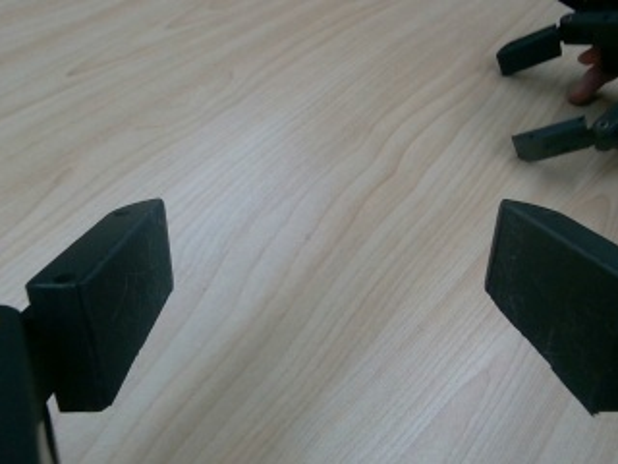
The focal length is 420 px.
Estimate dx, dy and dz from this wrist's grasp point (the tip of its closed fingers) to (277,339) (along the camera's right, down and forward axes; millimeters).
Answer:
(-23, 50, 91)

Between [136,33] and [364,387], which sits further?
[136,33]

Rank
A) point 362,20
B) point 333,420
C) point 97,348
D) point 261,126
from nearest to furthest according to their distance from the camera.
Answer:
1. point 97,348
2. point 333,420
3. point 261,126
4. point 362,20

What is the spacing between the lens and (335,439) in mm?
185

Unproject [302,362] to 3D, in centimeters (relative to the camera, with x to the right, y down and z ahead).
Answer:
(-0.3, 6.2, 19.9)

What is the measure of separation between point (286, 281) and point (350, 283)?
0.03 m

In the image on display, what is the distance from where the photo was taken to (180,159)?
0.799 feet

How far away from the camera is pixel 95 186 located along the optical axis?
22.7 cm

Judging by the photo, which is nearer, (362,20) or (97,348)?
(97,348)

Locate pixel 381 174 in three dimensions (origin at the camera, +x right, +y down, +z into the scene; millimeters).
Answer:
(45, -35, 260)

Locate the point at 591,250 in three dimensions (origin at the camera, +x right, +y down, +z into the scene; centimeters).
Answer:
(5.2, 0.3, 7.7)

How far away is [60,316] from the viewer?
0.221 feet

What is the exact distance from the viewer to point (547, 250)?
85 mm

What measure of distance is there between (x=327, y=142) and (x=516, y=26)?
226mm

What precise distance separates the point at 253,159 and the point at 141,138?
68mm

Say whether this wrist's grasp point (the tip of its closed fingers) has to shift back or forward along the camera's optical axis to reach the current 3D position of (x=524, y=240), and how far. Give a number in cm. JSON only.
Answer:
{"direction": "back", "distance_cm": 2.0}

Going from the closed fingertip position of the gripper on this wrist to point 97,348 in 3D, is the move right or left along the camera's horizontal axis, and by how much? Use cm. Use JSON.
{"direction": "left", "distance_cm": 4.4}

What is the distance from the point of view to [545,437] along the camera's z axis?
0.652 ft

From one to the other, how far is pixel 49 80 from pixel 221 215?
5.74 inches

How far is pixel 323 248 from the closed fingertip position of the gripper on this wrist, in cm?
11.8

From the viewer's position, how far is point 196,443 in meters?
0.18

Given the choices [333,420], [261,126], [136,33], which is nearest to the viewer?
[333,420]

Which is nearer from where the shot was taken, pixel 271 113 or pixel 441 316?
pixel 441 316

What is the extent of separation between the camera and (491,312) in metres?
0.23

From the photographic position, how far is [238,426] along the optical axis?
18.2 cm

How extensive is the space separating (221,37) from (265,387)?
0.24 meters
